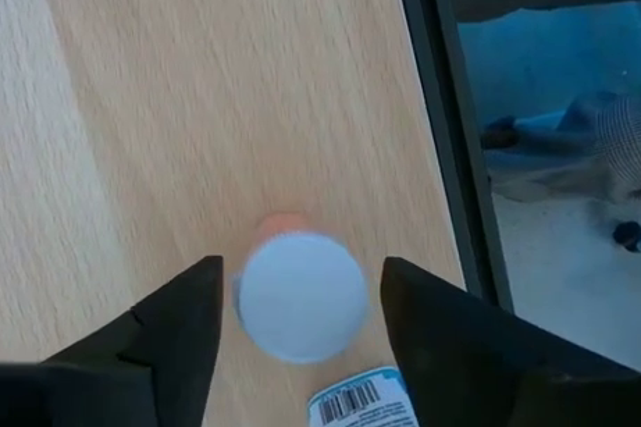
The white cap @ x=301, y=298 sits 1.8 centimeters from the gripper's fingertips.
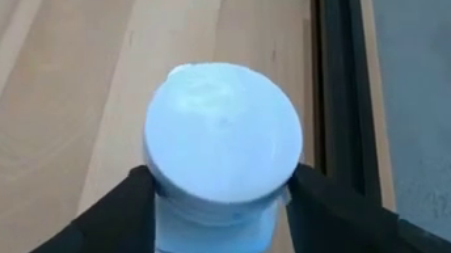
The white bottle @ x=223, y=125 sits 1.8 centimeters from the gripper's fingertips.
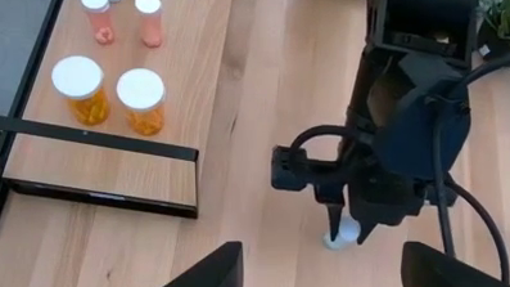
The pink bottle @ x=147, y=3 sits 42.9 centimeters from the gripper's fingertips.
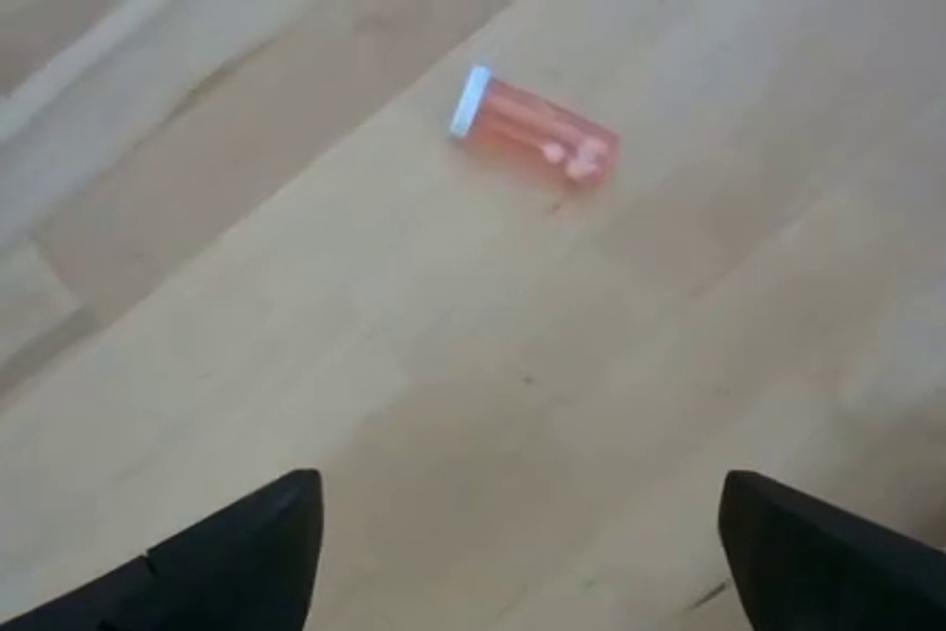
The small orange medicine bottle @ x=509, y=119 sits 21.3 centimeters from the gripper's fingertips.
